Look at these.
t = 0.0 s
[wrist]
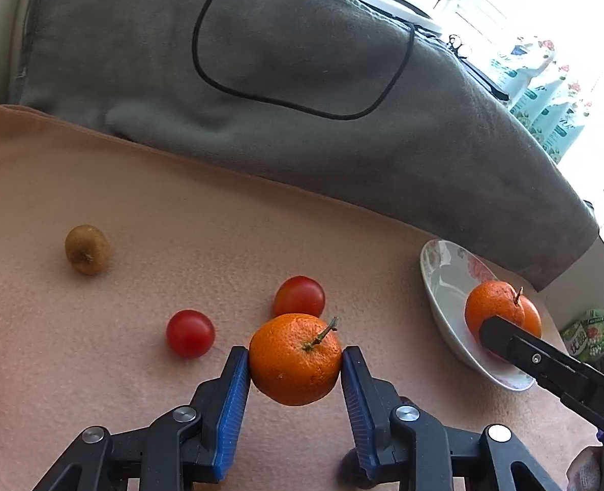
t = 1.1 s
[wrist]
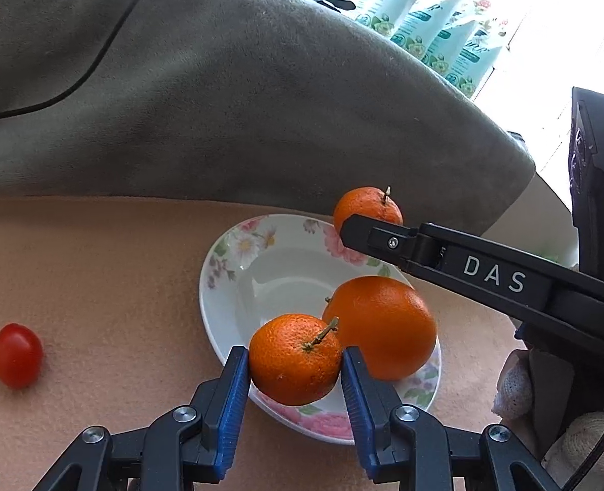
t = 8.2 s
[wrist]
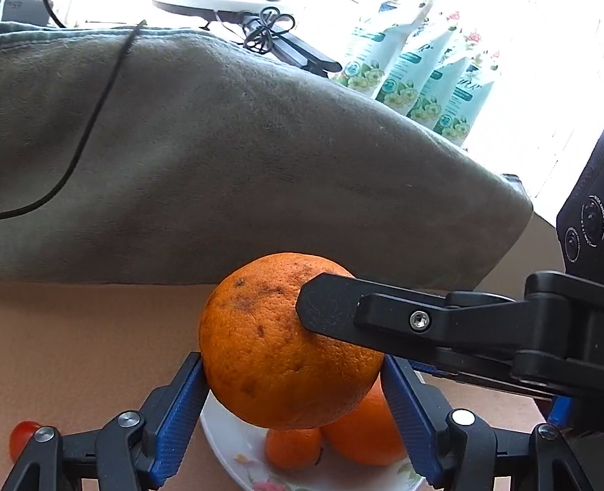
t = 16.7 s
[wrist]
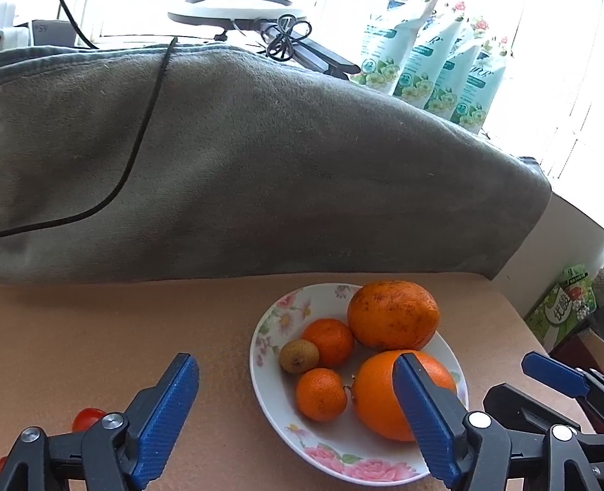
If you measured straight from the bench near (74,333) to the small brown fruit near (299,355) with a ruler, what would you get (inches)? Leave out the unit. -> 6.9
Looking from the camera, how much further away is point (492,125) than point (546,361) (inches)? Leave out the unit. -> 40.0
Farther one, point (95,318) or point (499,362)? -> point (499,362)
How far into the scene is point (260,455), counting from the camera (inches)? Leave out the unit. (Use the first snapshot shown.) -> 4.9
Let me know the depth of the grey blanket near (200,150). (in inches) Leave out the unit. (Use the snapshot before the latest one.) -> 6.6
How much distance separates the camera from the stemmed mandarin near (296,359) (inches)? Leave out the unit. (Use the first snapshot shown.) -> 4.0
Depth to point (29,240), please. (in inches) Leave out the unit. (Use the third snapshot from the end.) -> 6.2
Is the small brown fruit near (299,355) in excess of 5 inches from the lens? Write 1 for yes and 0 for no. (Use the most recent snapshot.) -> 1
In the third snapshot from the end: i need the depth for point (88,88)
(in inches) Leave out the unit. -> 5.6
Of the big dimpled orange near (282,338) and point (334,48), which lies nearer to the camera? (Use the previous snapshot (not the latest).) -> big dimpled orange near (282,338)
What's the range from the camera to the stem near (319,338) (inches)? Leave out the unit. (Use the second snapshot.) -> 4.3
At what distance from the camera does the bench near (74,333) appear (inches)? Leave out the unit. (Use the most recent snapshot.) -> 7.4
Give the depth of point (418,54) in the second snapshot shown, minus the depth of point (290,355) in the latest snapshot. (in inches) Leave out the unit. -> 7.0
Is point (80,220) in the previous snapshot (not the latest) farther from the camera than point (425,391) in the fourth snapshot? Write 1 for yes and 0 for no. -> 1
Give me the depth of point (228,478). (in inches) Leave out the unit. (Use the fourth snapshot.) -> 5.8
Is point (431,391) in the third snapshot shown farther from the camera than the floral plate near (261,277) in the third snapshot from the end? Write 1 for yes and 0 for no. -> 0
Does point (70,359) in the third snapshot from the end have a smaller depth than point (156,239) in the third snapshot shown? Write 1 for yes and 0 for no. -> 1
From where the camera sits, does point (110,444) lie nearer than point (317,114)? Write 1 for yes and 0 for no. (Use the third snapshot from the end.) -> 1
